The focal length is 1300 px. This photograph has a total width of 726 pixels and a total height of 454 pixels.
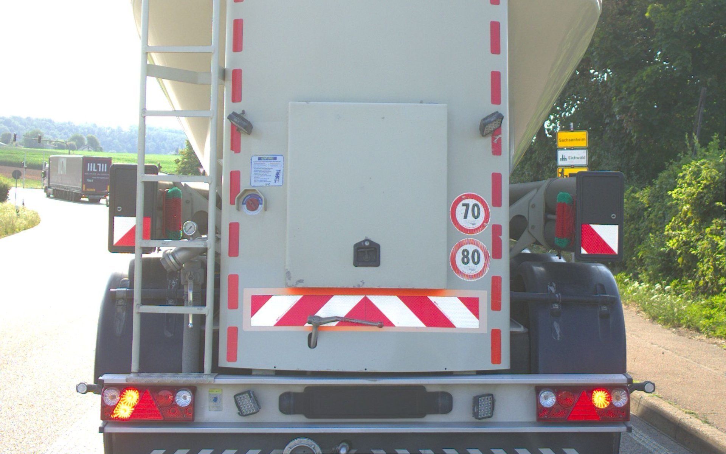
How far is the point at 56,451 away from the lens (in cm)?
787

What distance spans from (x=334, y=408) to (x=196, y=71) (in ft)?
6.45

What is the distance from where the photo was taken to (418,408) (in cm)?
587

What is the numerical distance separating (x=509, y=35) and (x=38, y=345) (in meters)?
8.70

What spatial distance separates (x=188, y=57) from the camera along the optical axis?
6.63m

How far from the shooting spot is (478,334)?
232 inches

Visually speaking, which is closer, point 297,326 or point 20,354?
point 297,326

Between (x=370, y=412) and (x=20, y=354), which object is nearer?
(x=370, y=412)

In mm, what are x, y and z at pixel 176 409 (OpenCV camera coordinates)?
(-837, 845, 5893)

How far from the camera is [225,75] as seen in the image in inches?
259

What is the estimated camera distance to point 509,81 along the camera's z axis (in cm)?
607

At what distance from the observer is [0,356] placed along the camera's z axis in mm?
12574

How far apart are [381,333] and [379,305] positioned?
129 millimetres

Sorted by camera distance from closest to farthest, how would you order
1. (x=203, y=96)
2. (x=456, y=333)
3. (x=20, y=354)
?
1. (x=456, y=333)
2. (x=203, y=96)
3. (x=20, y=354)

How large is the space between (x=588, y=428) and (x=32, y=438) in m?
4.07

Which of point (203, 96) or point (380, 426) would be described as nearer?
point (380, 426)

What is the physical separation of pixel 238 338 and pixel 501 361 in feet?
3.96

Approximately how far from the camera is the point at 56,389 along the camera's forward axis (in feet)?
34.4

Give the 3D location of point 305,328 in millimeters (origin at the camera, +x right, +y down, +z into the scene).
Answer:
(-248, 477, 5828)

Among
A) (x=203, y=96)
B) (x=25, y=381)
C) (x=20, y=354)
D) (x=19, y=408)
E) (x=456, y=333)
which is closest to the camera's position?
(x=456, y=333)

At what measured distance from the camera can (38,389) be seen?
1048 cm

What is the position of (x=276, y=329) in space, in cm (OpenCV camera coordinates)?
(-38, 48, 584)

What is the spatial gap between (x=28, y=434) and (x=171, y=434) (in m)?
2.90
